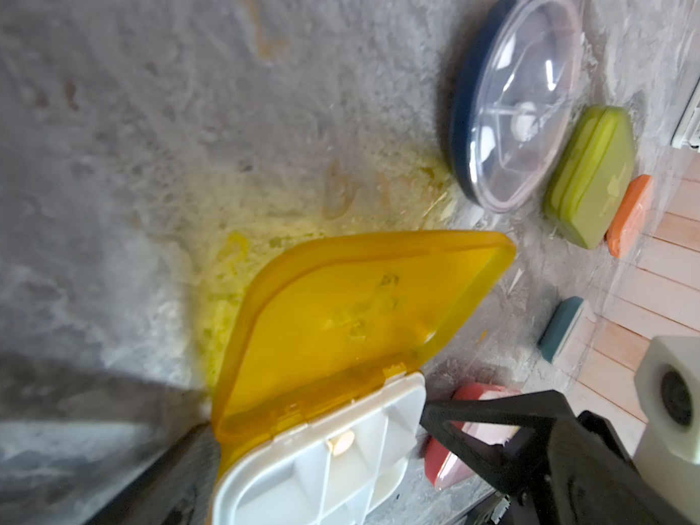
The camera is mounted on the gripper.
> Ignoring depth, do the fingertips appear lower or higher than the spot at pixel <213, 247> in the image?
Lower.
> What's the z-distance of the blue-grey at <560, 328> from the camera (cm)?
31.8 centimetres.
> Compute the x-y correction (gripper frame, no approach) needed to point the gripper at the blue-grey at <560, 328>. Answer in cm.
Right: 16.6 centimetres, down: 12.4 centimetres.
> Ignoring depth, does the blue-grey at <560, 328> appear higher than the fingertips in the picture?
Yes.
